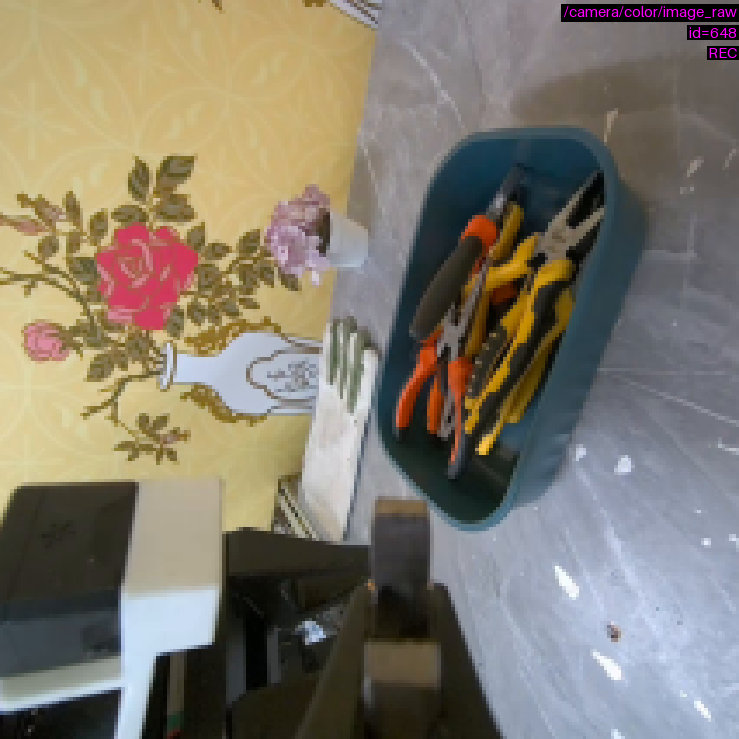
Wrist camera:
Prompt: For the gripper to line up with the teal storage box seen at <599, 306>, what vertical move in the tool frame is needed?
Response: up 1.1 cm

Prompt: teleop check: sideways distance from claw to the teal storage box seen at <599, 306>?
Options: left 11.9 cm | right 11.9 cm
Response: right 11.9 cm

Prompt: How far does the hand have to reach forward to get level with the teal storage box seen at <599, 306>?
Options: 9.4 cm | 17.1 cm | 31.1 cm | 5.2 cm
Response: 17.1 cm

